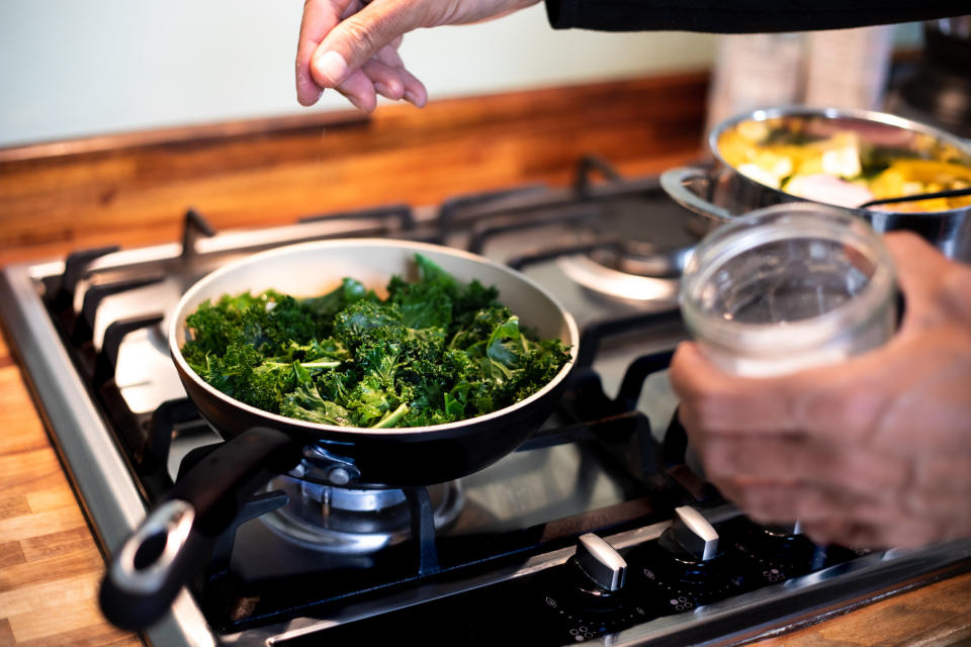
> Quick one: the green leafy vegetable @ x=373, y=352 or the black pan handle @ x=190, y=525, which is farther out from the camera?
The green leafy vegetable
> Can you tell how far the frying pan @ x=327, y=445 is from the camera (millimetres)? No need to be exact.
781 mm
> If you stretched a string from the glass jar rim @ x=774, y=233 straight to the green leafy vegetable @ x=373, y=352, how long would it be (millimetres)? No need to be exact.
246 mm
> Report the depth value at the spot at pixel x=647, y=534. Use millimetres. No need to be exact.
859 mm
